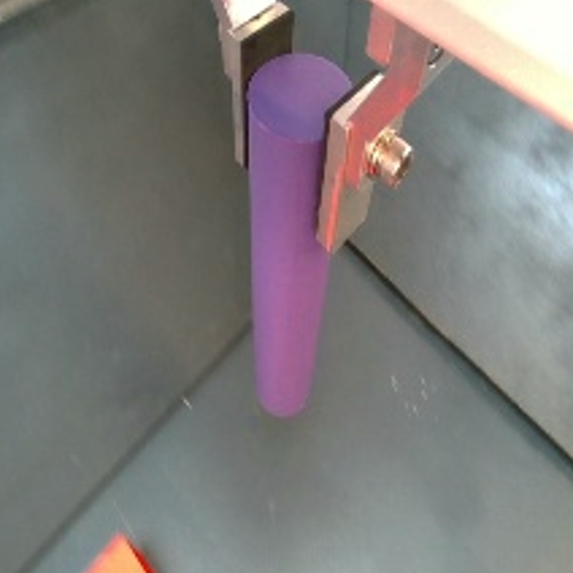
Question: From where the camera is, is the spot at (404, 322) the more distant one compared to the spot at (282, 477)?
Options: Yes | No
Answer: Yes

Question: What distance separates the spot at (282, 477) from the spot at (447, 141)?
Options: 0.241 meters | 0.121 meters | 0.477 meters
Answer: 0.241 meters

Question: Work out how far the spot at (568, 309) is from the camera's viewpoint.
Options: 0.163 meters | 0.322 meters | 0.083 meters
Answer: 0.322 meters

